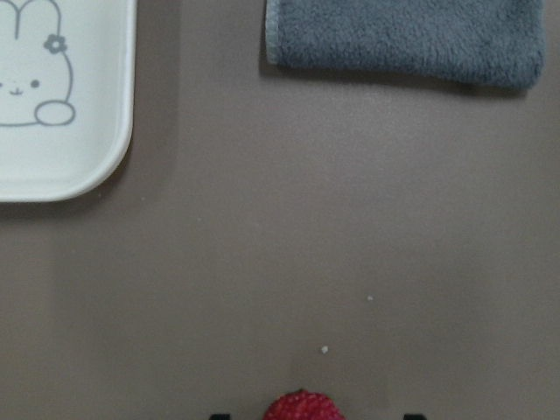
**Question:** Can you tell if the point at (448, 402) is more than 8 centimetres away from the camera? Format: JSON
**Answer:** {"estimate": true}

**Question:** Distance of the point at (496, 405) from the lens? Report lengths in cm. Format: JSON
**Answer:** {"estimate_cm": 16.7}

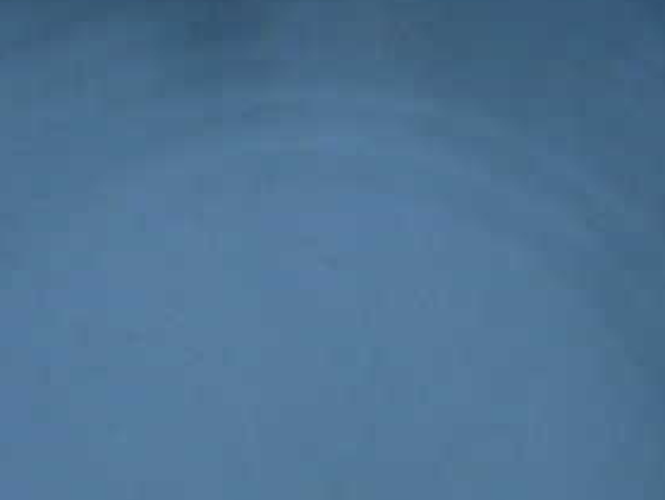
**Question:** Can you tell if the point at (592, 250) is more than 10 centimetres away from the camera? Format: JSON
**Answer:** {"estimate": true}

**Question:** Distance of the point at (364, 46) from the lens? Report lengths in cm. Format: JSON
**Answer:** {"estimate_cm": 18.8}

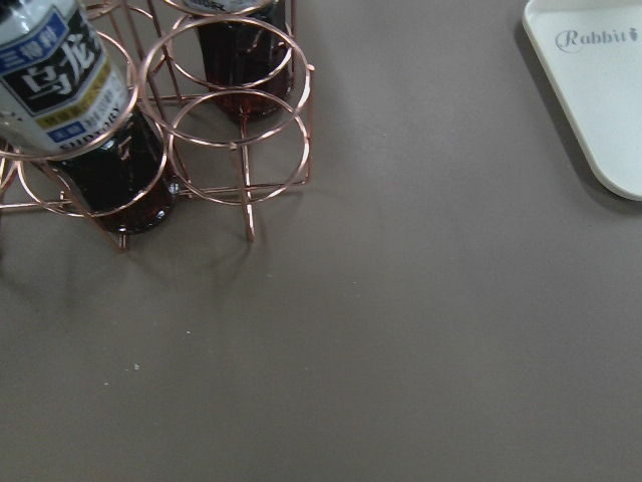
**Question:** Can you tell if the point at (555, 26) is more than 30 centimetres away from the camera? Format: JSON
**Answer:** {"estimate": true}

**Question:** Distance of the point at (244, 355) from the lens? Report lengths in cm. Format: JSON
**Answer:** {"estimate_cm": 29.8}

